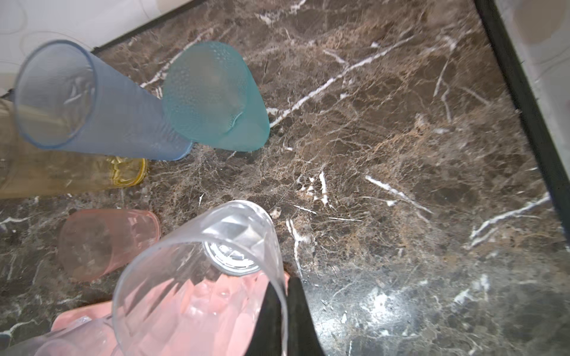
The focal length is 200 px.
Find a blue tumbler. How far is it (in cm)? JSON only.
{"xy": [96, 128], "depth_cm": 15.9}
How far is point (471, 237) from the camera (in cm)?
22.9
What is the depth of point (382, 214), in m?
0.246
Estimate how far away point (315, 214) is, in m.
0.258
